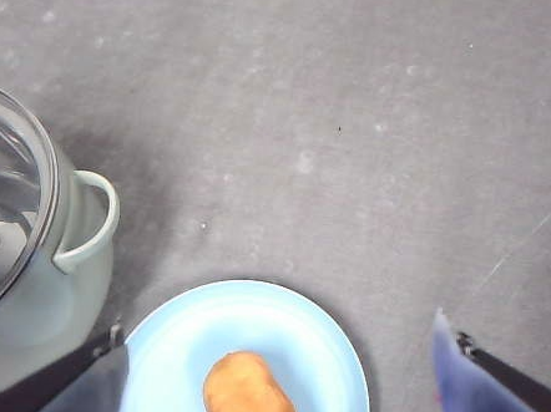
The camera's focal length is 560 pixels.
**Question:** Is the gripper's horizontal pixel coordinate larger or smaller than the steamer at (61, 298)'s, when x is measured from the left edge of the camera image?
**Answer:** larger

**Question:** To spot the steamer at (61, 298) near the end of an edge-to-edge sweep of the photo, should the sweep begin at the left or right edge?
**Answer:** right

